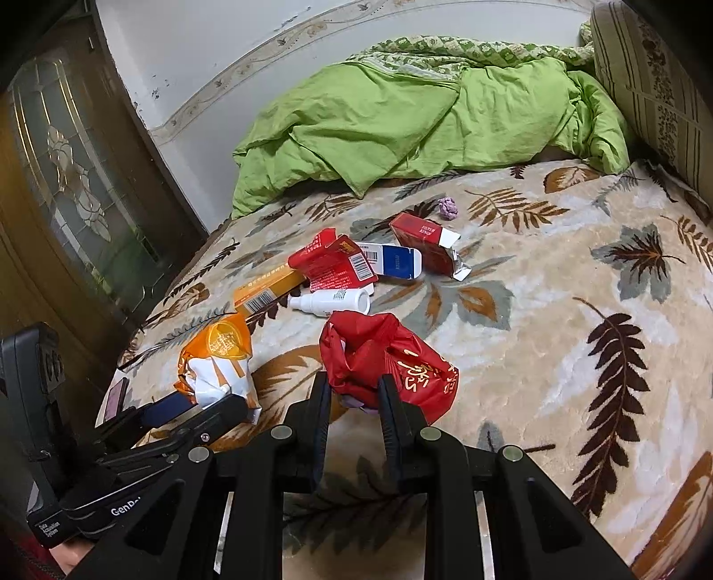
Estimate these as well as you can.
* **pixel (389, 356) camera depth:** 13 cm
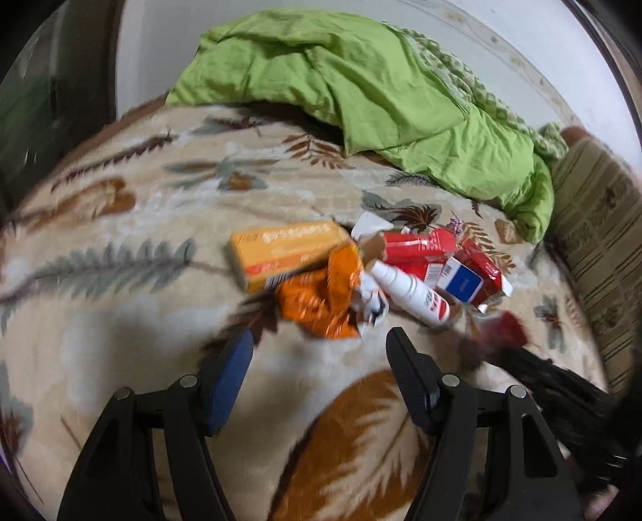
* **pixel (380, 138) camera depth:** 42 cm
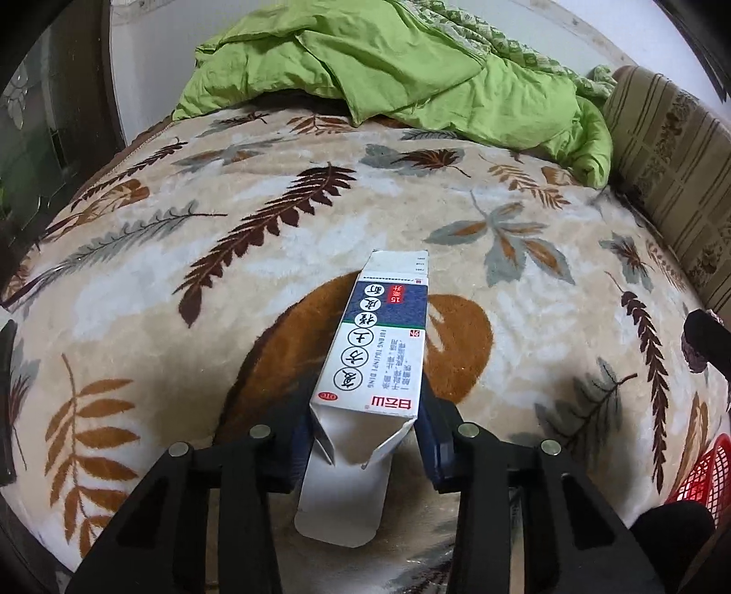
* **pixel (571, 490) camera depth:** 5 cm
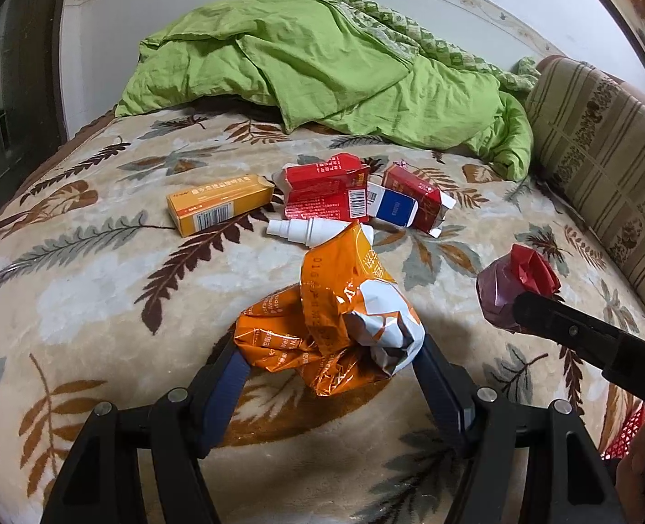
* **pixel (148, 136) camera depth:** 42 cm
